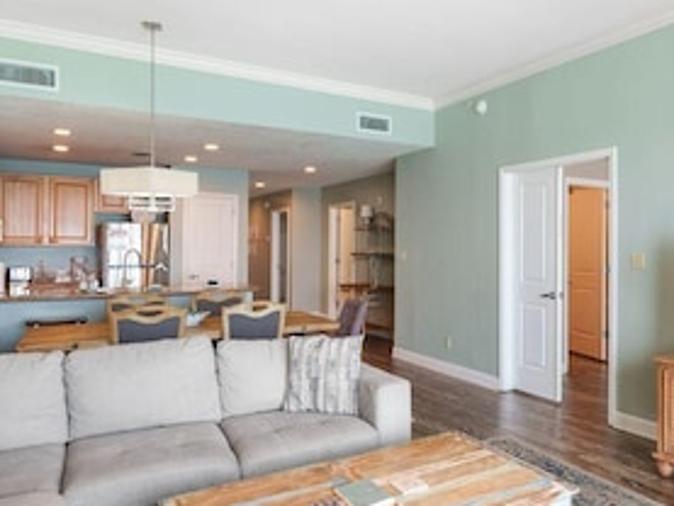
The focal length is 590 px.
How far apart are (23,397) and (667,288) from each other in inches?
143

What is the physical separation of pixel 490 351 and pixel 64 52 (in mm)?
4086

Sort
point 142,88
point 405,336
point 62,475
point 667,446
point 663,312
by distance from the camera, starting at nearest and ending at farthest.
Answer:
1. point 62,475
2. point 667,446
3. point 663,312
4. point 142,88
5. point 405,336

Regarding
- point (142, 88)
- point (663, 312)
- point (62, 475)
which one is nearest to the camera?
point (62, 475)

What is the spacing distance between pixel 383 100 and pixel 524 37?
1.91 metres

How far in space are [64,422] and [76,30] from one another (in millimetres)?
3051

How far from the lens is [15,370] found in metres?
2.94

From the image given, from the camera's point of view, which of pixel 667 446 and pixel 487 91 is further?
pixel 487 91

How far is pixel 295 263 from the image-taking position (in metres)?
10.3

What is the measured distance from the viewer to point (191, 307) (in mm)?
5874

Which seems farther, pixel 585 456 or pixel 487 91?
pixel 487 91

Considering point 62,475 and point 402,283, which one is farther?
point 402,283

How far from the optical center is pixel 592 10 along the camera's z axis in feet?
12.3

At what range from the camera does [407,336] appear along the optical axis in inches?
270

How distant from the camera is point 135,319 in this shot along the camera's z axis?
3882mm

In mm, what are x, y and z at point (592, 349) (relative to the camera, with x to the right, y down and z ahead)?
(3031, 1131, 6432)

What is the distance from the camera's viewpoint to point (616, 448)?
3.50m

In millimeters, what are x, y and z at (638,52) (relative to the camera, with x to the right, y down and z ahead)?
(2106, -1389, 3877)

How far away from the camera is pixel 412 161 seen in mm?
6659

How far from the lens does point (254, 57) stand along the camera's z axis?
5.16m

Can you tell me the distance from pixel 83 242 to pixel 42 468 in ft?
18.2

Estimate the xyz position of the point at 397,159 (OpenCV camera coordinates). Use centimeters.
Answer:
(78, -105, 692)

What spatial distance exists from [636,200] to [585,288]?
3105mm
